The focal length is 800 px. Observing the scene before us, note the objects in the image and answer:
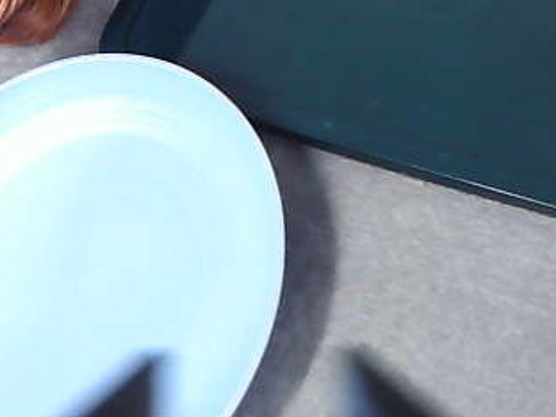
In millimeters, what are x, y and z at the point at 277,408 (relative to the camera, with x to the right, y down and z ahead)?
(0, 71, 289)

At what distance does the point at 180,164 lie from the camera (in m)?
0.338

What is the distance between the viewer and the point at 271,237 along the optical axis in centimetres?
29.2

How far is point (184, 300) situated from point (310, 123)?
8.7cm

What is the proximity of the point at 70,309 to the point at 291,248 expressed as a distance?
0.099 meters

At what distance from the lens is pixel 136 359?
12.40 inches

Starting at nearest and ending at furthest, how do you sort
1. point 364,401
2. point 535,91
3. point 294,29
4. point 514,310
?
point 364,401 → point 514,310 → point 535,91 → point 294,29

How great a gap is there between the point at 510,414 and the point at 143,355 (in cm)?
13.7

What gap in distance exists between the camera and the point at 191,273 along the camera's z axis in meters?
0.322

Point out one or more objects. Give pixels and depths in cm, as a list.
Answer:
- black tray (503, 2): 31.6 cm
- plate (56, 271): 34.5 cm

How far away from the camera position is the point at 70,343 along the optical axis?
0.329 meters

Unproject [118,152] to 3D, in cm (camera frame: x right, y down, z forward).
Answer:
(-7.1, -2.5, 35.4)

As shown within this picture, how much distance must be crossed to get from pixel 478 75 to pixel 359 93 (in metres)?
0.047

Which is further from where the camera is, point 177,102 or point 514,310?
point 177,102

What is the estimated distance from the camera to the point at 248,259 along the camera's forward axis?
0.314 metres

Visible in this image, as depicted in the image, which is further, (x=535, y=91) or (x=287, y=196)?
(x=287, y=196)

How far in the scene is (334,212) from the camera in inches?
12.22

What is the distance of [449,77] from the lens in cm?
31.2
